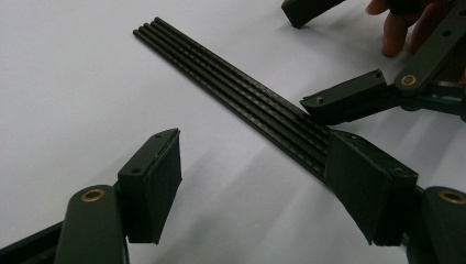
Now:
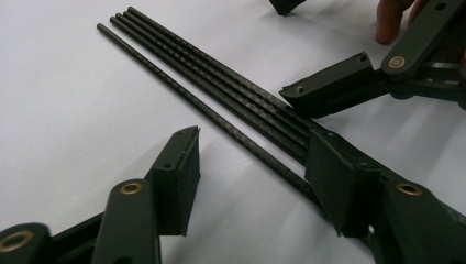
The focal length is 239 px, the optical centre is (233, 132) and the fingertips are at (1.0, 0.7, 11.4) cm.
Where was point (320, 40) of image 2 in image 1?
[332, 52]
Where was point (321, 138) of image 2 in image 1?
[345, 141]
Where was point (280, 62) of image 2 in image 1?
[297, 72]
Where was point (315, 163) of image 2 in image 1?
[338, 167]
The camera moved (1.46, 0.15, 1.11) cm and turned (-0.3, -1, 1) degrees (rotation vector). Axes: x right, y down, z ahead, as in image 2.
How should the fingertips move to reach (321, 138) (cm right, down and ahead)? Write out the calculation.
Same point in image 1: (345, 141)
Lens distortion: small
Without the rotation = (345, 141) rotated by (0.3, 1, -1) degrees = (350, 138)
Parallax in x = 350 - 321 = 29 px
Pixels from centre = 350 - 233 = 117 px
Depth = (focal length · move right - pixels from centre · move ahead) / parallax = (239 · 1.46 - 117 · 1.11) / 29 = (348.94 - 129.87) / 29 = 219.07 / 29 = 7.6 cm
Right of the camera = (x - centre x) · depth / focal length = (321 - 233) · 7.6 / 239 = 2.8 cm
Down from the camera = (y - centre y) · depth / focal length = (138 - 132) · 7.6 / 239 = 0.2 cm
From the fingertips = (right, down, depth) - fingertips = (2.8, 0.2, 7.6) - (1.0, 0.7, 11.4) = (1.8, -0.5, -3.8) cm
Between the fingers? maybe
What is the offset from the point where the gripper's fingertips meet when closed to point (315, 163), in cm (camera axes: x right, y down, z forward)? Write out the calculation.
Same point in image 1: (338, 167)
Lens distortion: small
Without the rotation = (338, 167) rotated by (0.3, 1, -1) degrees = (344, 164)
Parallax in x = 344 - 315 = 29 px
Pixels from centre = 344 - 233 = 111 px
Depth = (focal length · move right - pixels from centre · move ahead) / parallax = (239 · 1.46 - 111 · 1.11) / 29 = (348.94 - 123.21) / 29 = 225.73 / 29 = 7.8 cm
Right of the camera = (x - centre x) · depth / focal length = (315 - 233) · 7.8 / 239 = 2.7 cm
Down from the camera = (y - centre y) · depth / focal length = (163 - 132) · 7.8 / 239 = 1.0 cm
From the fingertips = (right, down, depth) - fingertips = (2.7, 1.0, 7.8) - (1.0, 0.7, 11.4) = (1.7, 0.3, -3.6) cm
Between the fingers? maybe
